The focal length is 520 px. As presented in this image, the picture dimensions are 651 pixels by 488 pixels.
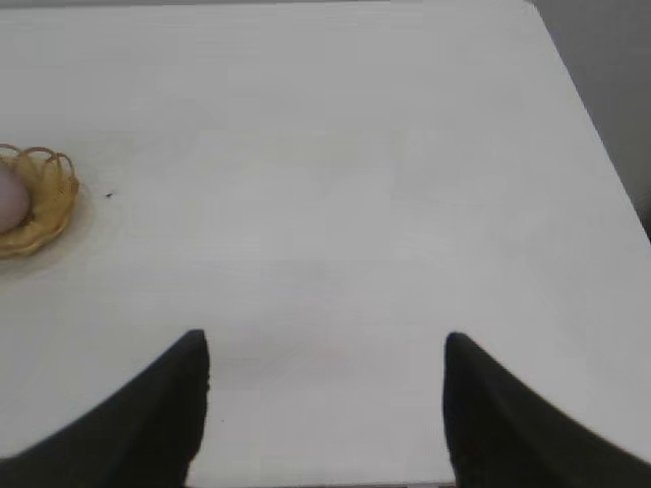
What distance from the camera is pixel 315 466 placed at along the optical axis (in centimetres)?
34.2

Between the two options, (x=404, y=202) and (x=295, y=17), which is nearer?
(x=404, y=202)

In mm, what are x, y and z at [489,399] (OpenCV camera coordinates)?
(29, 30, 93)

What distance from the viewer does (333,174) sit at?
19.61 inches

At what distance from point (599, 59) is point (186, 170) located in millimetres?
535

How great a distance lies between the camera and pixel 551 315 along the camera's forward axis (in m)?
0.411

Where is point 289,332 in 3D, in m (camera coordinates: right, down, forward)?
(-0.030, 0.077, 0.399)

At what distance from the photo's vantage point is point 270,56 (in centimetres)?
60.5

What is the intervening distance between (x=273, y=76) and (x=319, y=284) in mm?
274

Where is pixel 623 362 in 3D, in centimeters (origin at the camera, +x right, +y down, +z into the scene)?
(21.7, 9.5, 38.8)

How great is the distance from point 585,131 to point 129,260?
456mm

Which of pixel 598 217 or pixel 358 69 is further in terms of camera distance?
pixel 358 69

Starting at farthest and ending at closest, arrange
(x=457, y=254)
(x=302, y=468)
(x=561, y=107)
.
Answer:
(x=561, y=107)
(x=457, y=254)
(x=302, y=468)

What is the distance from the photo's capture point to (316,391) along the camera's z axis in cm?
37.2

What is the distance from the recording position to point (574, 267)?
0.438m

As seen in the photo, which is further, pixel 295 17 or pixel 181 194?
pixel 295 17

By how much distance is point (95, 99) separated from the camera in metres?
0.555

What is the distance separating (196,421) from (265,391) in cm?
27.1

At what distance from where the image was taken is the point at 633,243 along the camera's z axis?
0.454 meters

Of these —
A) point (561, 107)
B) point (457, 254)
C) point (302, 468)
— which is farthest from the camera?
point (561, 107)

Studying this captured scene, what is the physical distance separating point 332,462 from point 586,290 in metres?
0.245

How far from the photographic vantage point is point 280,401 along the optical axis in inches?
14.46

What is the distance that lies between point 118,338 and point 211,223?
12.3cm
